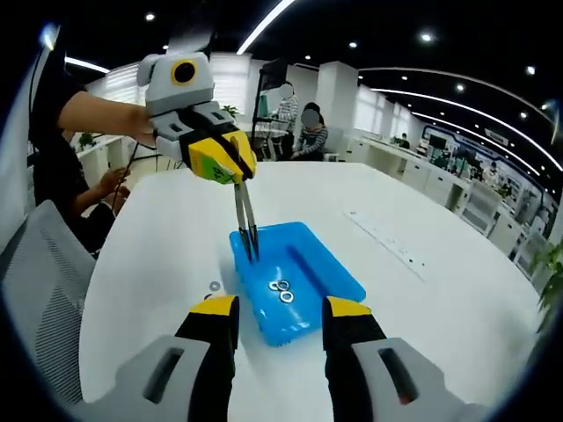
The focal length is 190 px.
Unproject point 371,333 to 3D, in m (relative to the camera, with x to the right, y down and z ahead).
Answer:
(0.040, 0.054, 0.064)

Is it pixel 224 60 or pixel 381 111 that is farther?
pixel 381 111

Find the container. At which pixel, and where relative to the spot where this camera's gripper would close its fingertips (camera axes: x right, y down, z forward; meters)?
[281,288], offset (-0.005, 0.038, 0.109)

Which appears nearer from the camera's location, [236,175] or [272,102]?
[236,175]

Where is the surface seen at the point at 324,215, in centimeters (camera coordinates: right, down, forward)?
(9.7, 0.4, 43.0)

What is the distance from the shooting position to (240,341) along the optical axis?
6.56 inches

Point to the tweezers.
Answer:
(246, 220)

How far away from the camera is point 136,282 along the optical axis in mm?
199

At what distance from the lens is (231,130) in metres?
0.145

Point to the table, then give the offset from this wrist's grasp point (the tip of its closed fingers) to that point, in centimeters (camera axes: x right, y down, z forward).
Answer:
(167, 255), offset (-19.6, 0.7, 13.7)

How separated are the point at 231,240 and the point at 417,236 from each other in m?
0.443

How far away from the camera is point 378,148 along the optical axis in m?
2.523

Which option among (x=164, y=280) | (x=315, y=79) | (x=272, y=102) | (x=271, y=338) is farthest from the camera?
(x=315, y=79)

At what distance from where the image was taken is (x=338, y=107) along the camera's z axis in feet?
11.264

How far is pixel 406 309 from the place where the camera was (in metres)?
0.208

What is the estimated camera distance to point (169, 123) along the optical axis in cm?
13.6

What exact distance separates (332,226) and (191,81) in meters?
0.367

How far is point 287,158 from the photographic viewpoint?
215.5cm

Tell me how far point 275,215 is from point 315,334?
269mm

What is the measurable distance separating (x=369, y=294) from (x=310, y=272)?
0.099 meters
